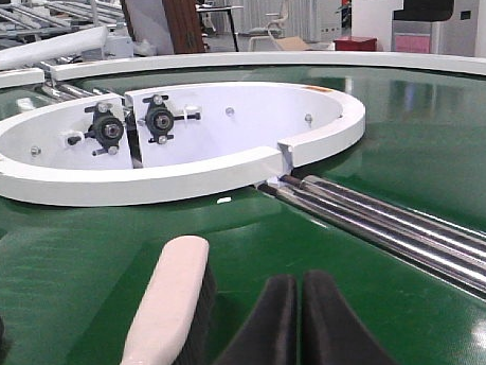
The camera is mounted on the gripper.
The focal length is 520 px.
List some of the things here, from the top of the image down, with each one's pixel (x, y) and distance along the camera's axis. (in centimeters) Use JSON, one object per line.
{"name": "black plastic part", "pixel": [159, 120], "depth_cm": 113.4}
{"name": "black plastic part", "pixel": [107, 128], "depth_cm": 105.1}

